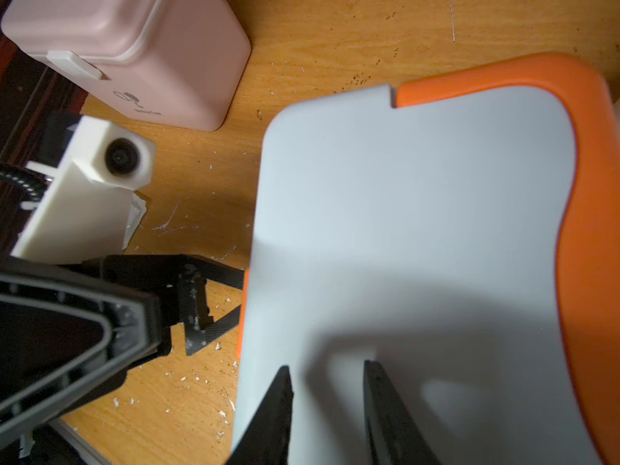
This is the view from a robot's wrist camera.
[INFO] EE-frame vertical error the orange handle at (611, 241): up 1.9 in
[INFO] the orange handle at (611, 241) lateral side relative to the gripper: right
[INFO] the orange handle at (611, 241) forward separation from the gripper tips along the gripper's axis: 0.3 in
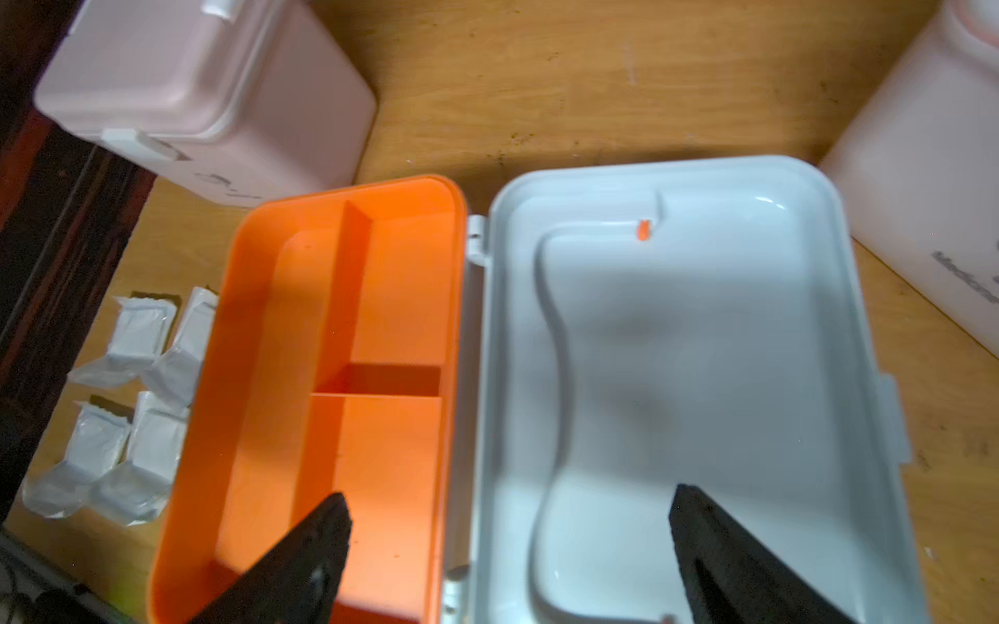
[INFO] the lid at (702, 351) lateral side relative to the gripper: right
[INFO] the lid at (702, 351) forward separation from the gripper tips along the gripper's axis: 2.9 in
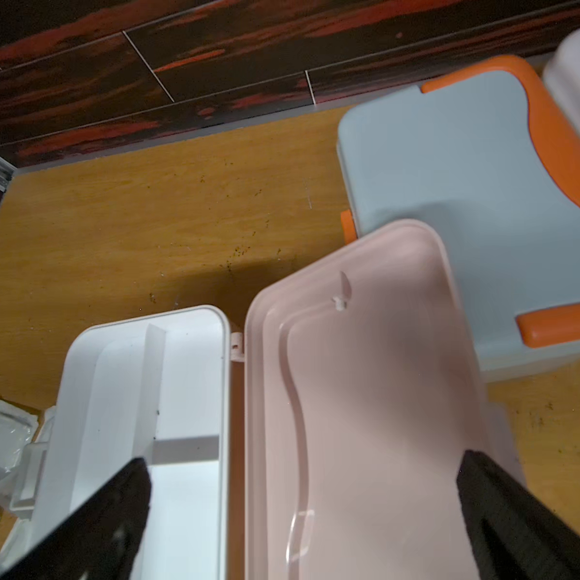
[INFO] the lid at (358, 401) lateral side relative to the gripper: right
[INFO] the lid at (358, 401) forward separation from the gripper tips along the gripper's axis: 3.3 in
